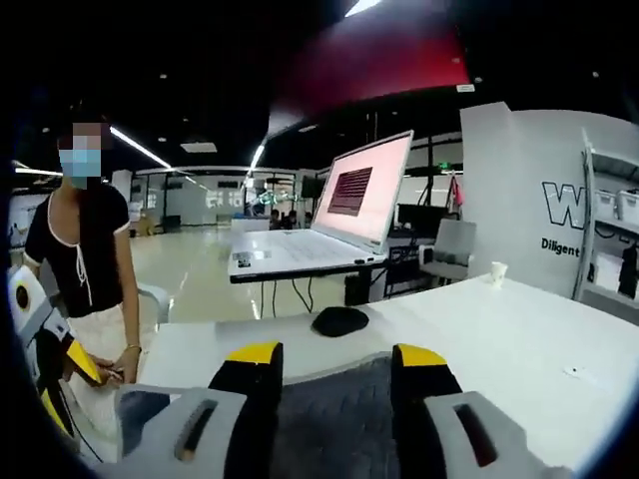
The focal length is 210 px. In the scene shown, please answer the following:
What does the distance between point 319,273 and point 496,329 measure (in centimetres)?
39.4

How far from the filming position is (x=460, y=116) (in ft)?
6.515

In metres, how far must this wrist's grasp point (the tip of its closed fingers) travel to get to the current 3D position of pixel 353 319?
0.239

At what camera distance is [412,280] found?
2195mm

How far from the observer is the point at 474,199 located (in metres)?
2.079

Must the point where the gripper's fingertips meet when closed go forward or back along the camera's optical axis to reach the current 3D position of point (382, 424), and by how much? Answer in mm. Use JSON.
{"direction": "forward", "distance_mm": 27}

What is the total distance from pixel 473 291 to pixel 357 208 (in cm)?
46.9

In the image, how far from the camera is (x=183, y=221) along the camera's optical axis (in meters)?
4.980

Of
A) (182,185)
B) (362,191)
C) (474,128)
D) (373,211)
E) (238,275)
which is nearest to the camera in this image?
(238,275)

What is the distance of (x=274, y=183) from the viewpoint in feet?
16.518

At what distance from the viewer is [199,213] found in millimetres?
5143

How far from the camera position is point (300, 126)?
1.591ft

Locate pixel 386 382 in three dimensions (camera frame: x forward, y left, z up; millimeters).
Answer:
(211, -67, -160)

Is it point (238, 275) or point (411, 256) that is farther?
point (411, 256)

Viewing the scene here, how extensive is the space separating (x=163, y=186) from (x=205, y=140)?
7.479 feet

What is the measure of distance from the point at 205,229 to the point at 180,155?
7.750ft

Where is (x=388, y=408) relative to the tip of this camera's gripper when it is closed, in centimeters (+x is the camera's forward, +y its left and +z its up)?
(4.8, -5.2, -11.8)

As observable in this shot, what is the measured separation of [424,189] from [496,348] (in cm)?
380.1

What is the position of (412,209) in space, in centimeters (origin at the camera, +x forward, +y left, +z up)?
(334.7, -139.2, 69.1)

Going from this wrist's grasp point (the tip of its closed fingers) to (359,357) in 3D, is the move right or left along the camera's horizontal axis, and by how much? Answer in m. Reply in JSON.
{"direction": "right", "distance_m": 0.031}

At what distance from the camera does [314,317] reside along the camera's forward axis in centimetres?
38.9

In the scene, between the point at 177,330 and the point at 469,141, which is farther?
the point at 469,141

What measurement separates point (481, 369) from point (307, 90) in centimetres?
70.0

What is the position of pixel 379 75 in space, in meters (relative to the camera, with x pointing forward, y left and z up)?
(0.291, -0.094, 0.333)

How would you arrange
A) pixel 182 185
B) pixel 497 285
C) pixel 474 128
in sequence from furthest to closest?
pixel 182 185 > pixel 474 128 > pixel 497 285

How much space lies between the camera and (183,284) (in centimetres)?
241.2
